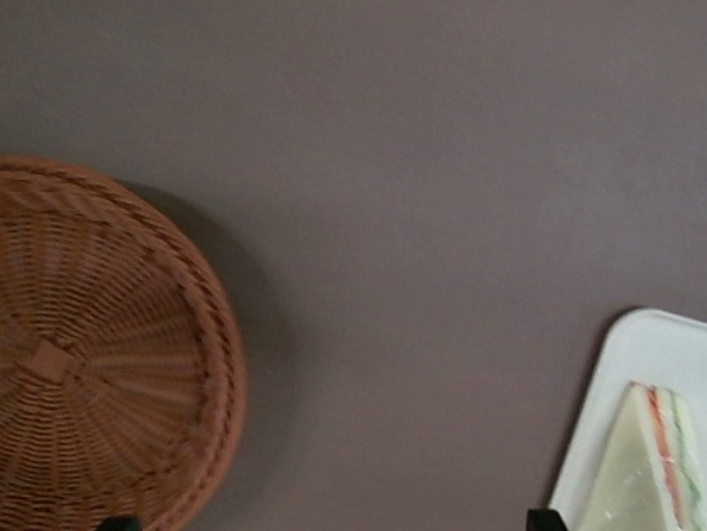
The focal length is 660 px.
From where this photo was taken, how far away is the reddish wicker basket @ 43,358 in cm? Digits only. 50.3
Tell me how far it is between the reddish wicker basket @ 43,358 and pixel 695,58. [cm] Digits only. 52.6
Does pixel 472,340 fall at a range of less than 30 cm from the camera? no
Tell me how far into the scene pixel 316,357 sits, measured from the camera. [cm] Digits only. 50.8
